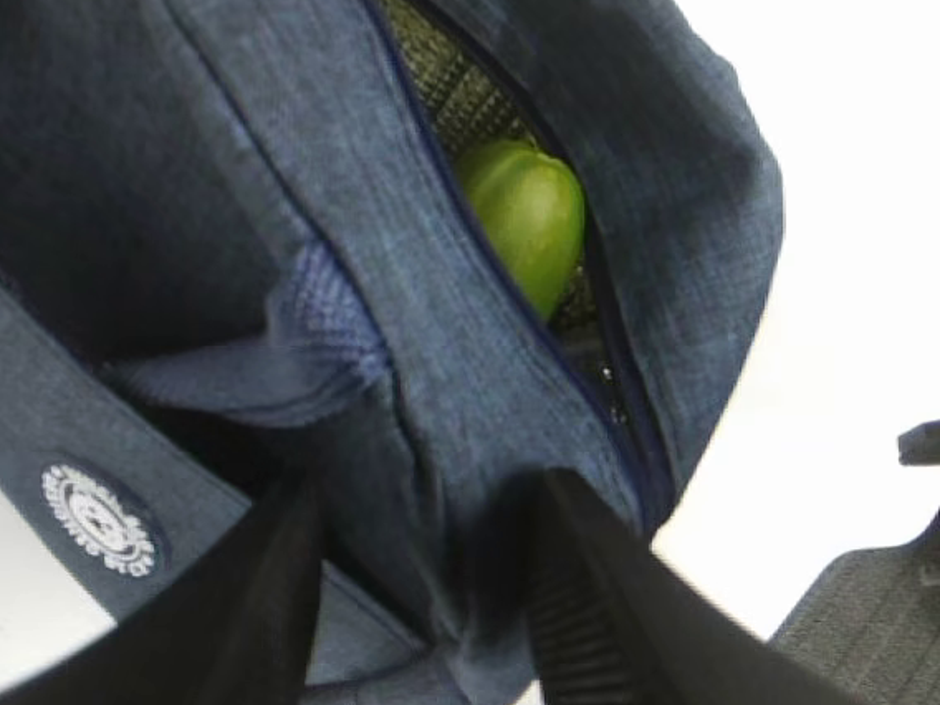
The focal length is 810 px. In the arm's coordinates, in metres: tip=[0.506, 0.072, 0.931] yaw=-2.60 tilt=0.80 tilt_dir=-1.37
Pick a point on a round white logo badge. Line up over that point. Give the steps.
Round white logo badge: pixel (85, 505)
Where the gripper would land: (425, 506)
Gap right in the picture ≈ -0.049 m
Gap up in the picture ≈ 0.005 m
Picture right, in the arm's axes = (cos(yaw), sin(yaw)) = (cos(-2.60), sin(-2.60)) = (-0.857, -0.516)
Picture up, in the arm's axes = (-sin(yaw), cos(yaw)) = (0.516, -0.857)
Move = gap right × picture right + gap up × picture up = -0.049 × (-0.857, -0.516) + 0.005 × (0.516, -0.857) = (0.045, 0.021) m
Target = tip + move = (0.506, 0.072) + (0.045, 0.021) = (0.551, 0.093) m
Distance to move = √(0.045² + 0.021²) = 0.050 m
Lined up already (within 0.02 m)? 0.050 ≥ 0.02, so no
